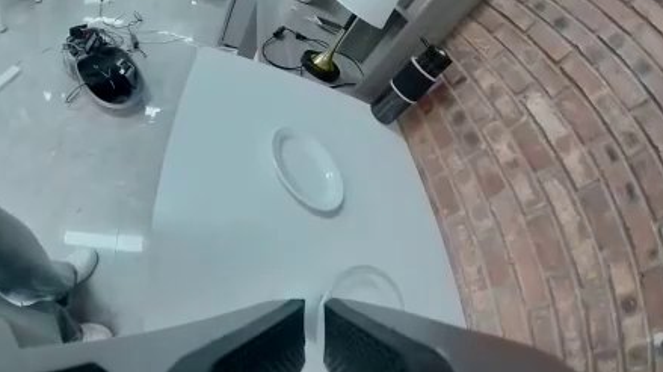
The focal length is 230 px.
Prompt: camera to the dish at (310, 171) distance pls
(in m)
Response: 0.402 metres

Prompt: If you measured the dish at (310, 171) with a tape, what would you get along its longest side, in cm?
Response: 17.7 centimetres

